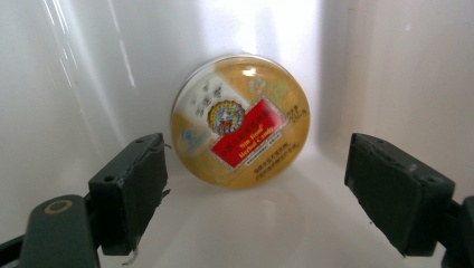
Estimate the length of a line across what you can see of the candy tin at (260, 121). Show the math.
True size ~ 6.7 cm
Edges: (171, 121), (309, 121)
Size in pixels = 309 - 171 = 138 px
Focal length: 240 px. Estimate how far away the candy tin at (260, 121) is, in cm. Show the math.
Distance = focal length * true size / size in pixels = 240 * 6.7 / 138 = 11.7 cm
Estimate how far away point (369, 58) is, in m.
0.142
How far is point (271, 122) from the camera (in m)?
0.116
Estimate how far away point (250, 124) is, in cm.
11.5
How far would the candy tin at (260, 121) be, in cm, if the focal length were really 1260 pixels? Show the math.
Distance = focal length * true size / size in pixels = 1260 * 6.7 / 138 = 61.2 cm
